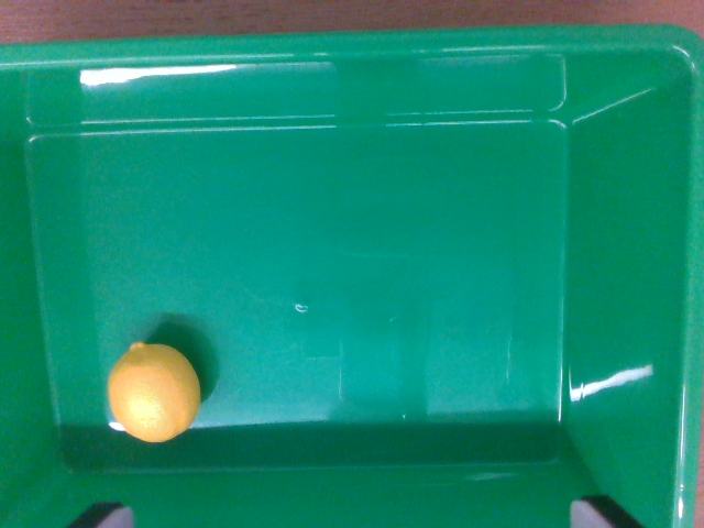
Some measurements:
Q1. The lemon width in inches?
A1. Approximately 2.2 inches.

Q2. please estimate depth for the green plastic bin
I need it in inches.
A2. Approximately 14.5 inches.

